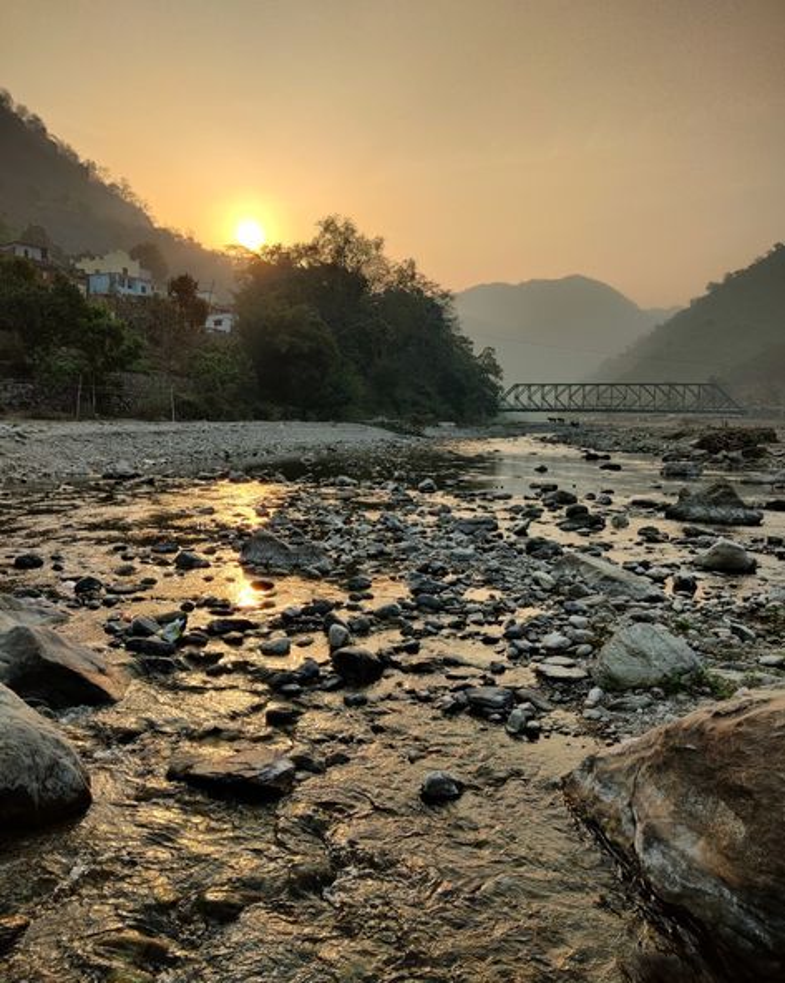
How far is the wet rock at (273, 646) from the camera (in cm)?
740.2
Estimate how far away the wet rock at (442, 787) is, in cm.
481.2
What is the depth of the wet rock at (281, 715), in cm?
583.6
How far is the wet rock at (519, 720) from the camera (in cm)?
584.4
